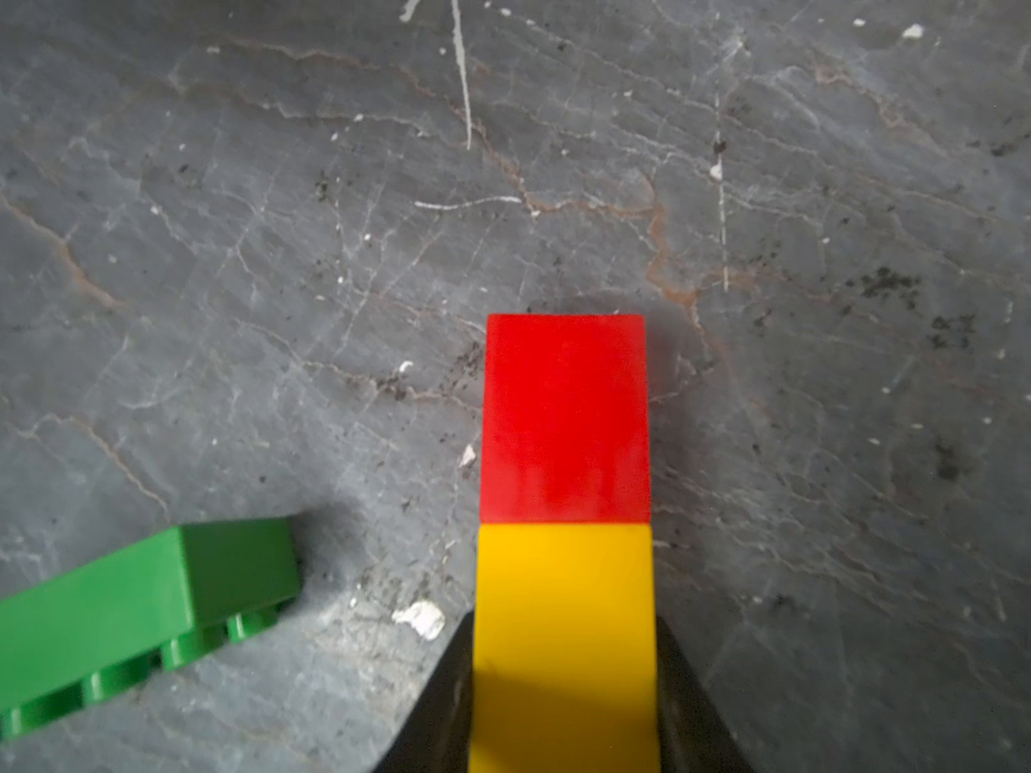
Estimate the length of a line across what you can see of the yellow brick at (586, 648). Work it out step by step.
Actual size ≈ 3.2 cm
Edge pixels: (474, 648), (655, 648)
Apparent size = 655 - 474 = 181 px
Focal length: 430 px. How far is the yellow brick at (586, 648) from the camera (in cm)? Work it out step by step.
Depth = focal length · actual size / apparent size = 430 · 3.2 / 181 = 7.6 cm
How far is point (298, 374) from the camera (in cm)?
12.1
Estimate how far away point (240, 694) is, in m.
0.105
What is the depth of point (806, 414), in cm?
11.2
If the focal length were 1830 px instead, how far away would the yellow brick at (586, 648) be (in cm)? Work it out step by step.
Depth = focal length · actual size / apparent size = 1830 · 3.2 / 181 = 32.4 cm
